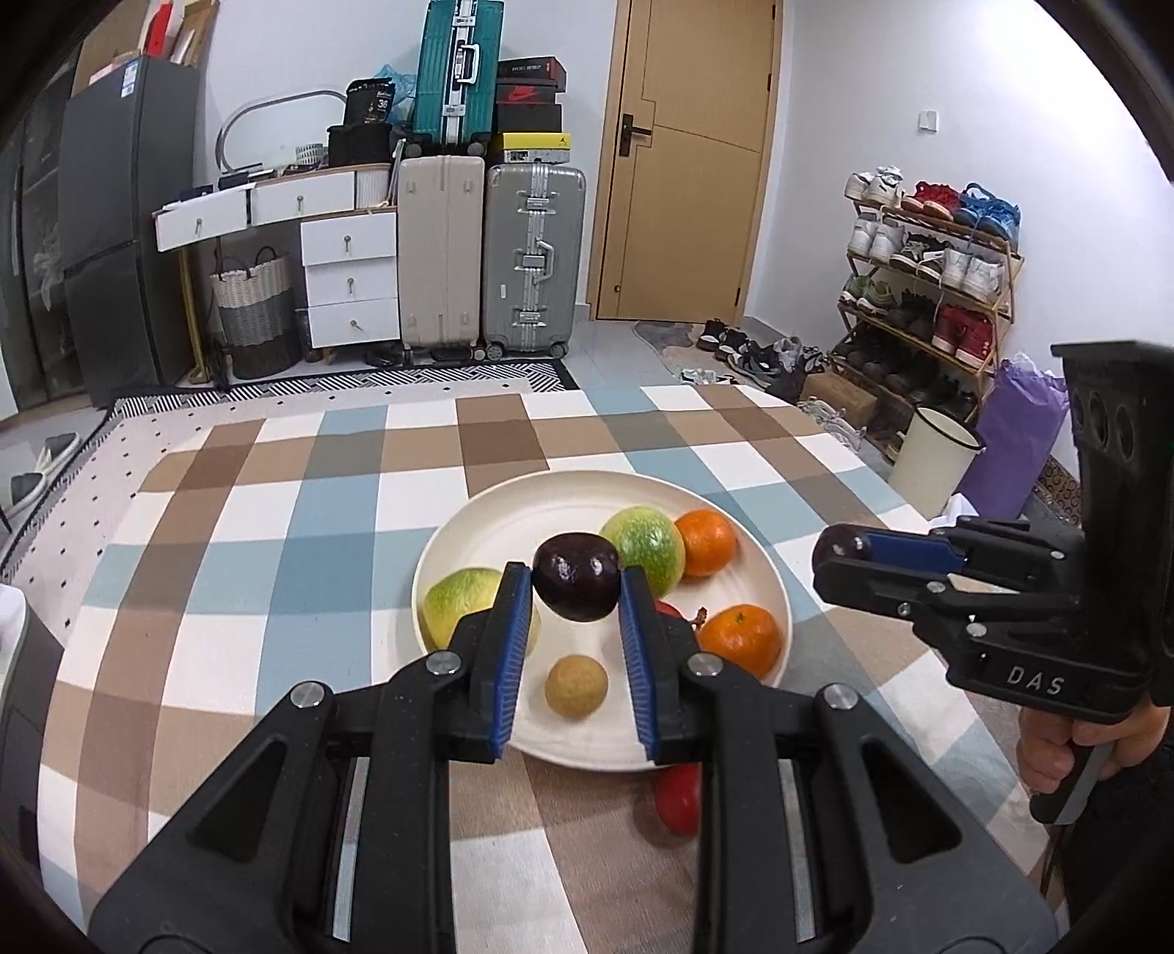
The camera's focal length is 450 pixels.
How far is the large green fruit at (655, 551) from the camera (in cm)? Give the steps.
Actual size ≈ 4.7 cm
Opposite edges: (617, 513), (681, 577)
Size in the image = sqrt((681 - 617)^2 + (577 - 513)^2) = 91 px
Distance = focal length * actual size / size in the image = 450 * 4.7 / 91 = 23.2 cm
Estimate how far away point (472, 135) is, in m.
1.22
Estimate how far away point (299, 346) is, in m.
1.50
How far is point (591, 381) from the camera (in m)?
1.57
